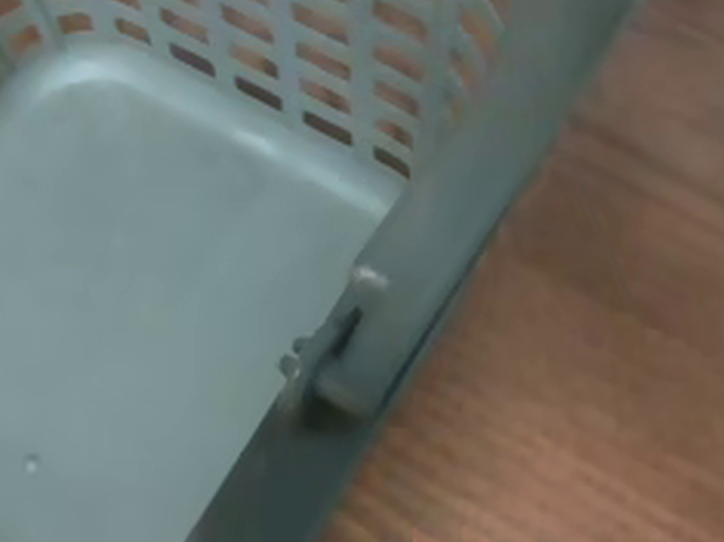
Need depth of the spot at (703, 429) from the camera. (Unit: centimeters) 42.5 centimeters
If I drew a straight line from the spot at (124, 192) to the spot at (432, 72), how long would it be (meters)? 0.176 meters
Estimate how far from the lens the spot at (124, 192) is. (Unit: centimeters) 45.7 centimeters
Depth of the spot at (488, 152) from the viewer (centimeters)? 16.9 centimeters
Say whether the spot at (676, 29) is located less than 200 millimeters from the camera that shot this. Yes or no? No
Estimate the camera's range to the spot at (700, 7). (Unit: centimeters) 50.3 centimeters
